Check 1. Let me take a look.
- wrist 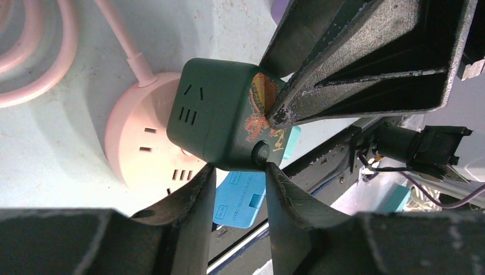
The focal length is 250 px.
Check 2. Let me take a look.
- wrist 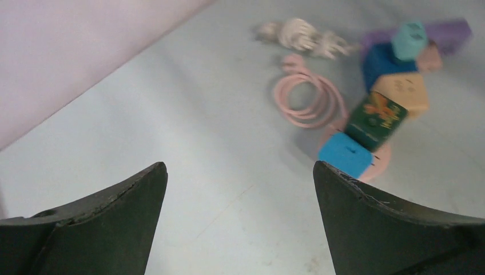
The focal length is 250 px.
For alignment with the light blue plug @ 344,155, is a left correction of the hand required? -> Nope.
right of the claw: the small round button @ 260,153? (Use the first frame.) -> Yep.
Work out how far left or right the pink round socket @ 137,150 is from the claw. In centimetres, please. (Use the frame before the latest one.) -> It comes to 6.5 cm to the left.
